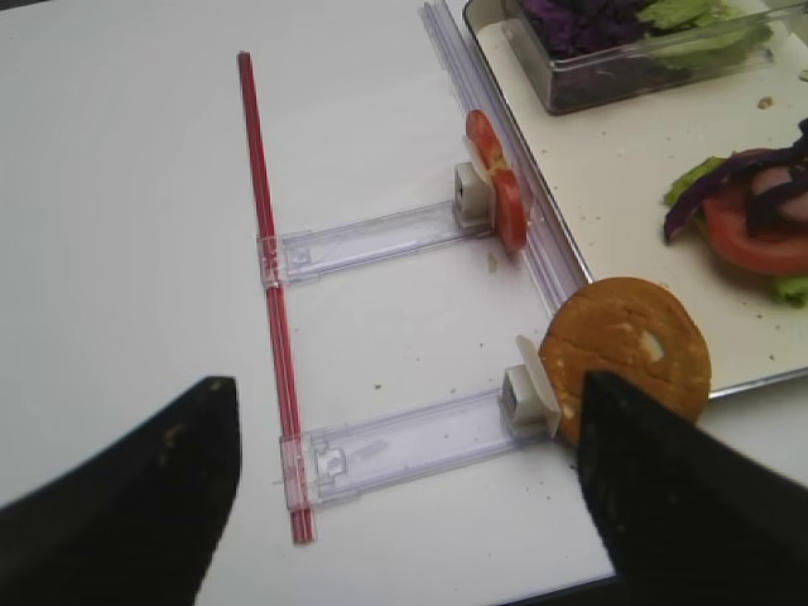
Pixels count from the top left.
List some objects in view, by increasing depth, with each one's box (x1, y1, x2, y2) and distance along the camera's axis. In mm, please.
- brown bun: [539, 278, 711, 446]; 295 mm
- red rod: [237, 52, 314, 544]; 317 mm
- clear plastic rail: [282, 390, 549, 511]; 331 mm
- tomato slice: [703, 183, 808, 276]; 333 mm
- purple cabbage: [663, 119, 808, 242]; 338 mm
- tomato slice: [492, 169, 526, 252]; 351 mm
- tomato slice: [466, 110, 506, 172]; 373 mm
- clear plastic rail: [419, 0, 588, 316]; 382 mm
- clear plastic rail: [259, 201, 491, 288]; 409 mm
- white tray: [465, 0, 808, 396]; 423 mm
- green lettuce: [655, 24, 773, 69]; 448 mm
- clear plastic container: [501, 0, 808, 115]; 453 mm
- purple cabbage: [523, 0, 650, 59]; 474 mm

